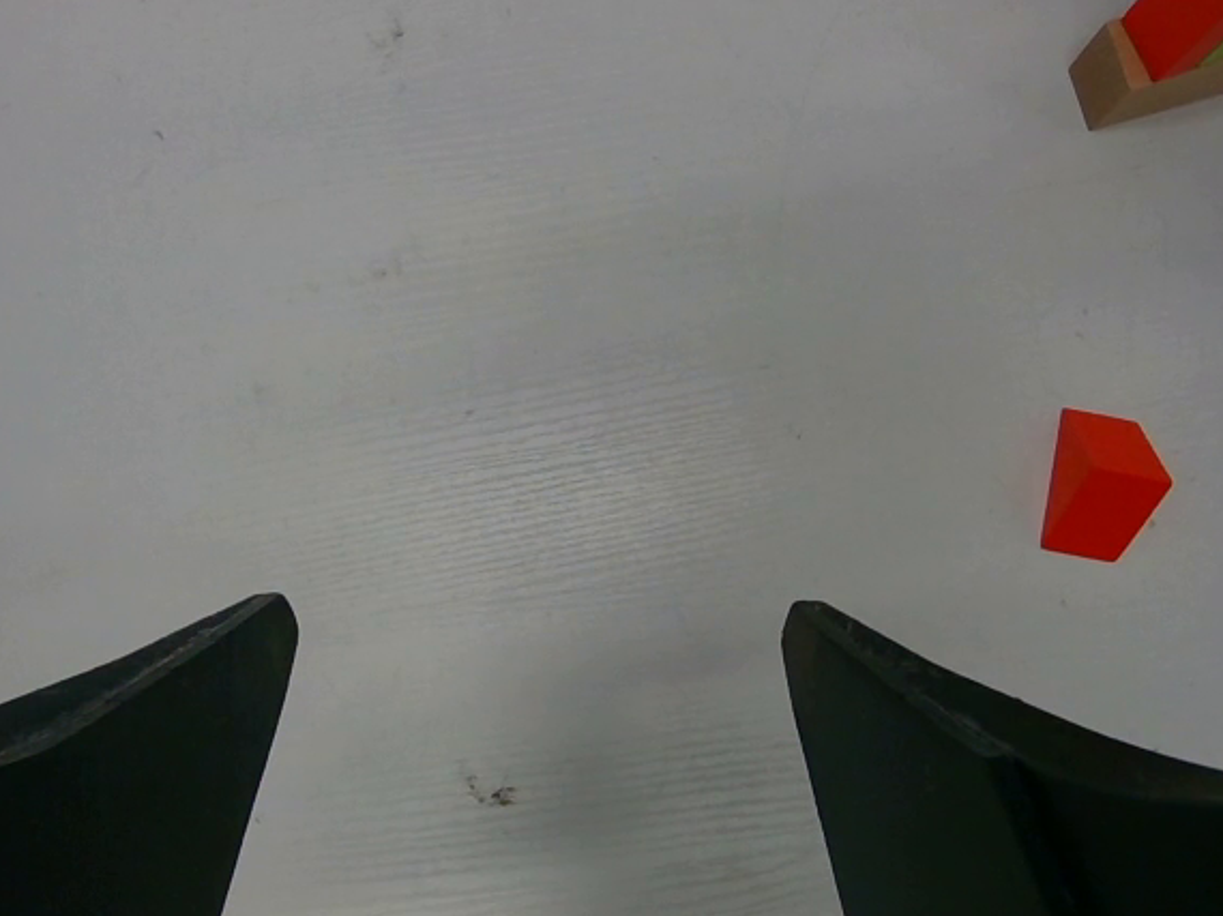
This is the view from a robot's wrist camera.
longest extent of the red triangular block near (1103, 488): 0.047 m.
